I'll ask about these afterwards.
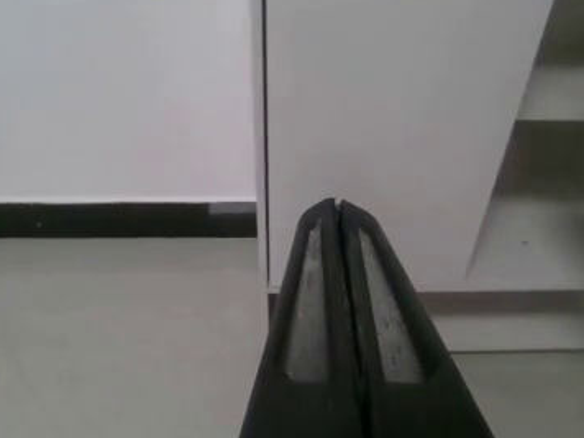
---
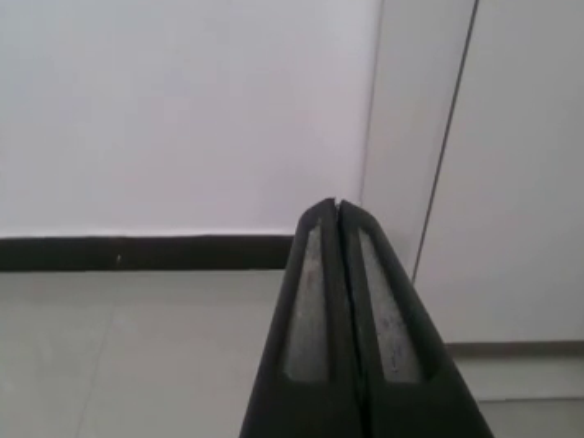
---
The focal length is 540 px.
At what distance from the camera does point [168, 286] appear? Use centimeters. Roughly 90.7 cm
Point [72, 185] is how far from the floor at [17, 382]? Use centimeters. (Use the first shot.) Roughly 34.2 cm
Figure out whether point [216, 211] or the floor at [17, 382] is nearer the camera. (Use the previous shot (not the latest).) The floor at [17, 382]
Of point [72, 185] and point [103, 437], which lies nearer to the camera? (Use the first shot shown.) Point [103, 437]
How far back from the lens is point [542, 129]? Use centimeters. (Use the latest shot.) Roughly 49.2 cm
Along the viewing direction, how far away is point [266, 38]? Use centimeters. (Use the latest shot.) Roughly 72.0 cm
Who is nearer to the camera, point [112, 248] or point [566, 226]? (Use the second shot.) Point [566, 226]
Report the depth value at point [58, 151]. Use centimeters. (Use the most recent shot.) Roughly 79.9 cm
